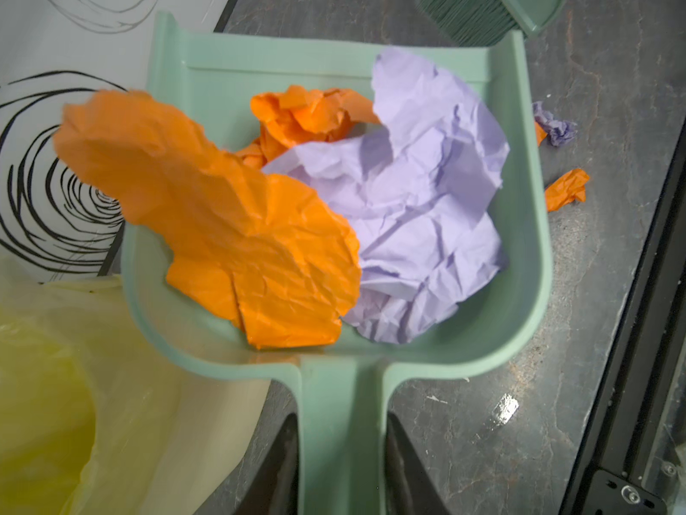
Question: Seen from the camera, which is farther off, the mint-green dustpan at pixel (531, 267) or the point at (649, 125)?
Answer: point at (649, 125)

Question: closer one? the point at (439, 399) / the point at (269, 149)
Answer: point at (269, 149)

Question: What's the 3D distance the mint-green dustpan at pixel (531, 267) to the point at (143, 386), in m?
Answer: 0.216

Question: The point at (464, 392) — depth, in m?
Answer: 0.358

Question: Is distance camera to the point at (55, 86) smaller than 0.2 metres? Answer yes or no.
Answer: No

